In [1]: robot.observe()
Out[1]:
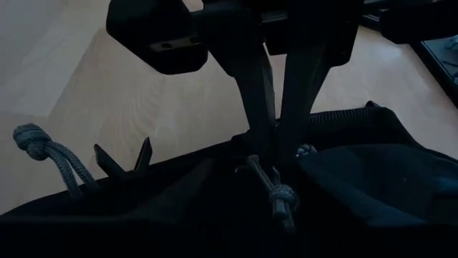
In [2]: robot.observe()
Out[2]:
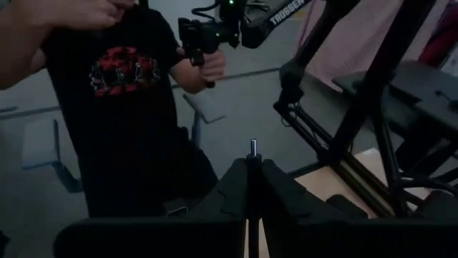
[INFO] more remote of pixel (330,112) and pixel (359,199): pixel (330,112)
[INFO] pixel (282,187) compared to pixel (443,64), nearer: pixel (282,187)
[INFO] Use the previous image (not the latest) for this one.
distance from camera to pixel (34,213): 6 in
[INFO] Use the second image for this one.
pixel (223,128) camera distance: 75 in
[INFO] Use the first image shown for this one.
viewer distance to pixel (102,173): 7 in
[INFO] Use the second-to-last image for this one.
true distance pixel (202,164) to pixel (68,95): 7 in
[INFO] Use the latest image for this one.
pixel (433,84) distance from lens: 34 in
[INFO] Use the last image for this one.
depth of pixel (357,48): 79 in
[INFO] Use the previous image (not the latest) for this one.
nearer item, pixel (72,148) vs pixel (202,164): pixel (202,164)
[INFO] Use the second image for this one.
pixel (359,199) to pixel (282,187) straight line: 23 in
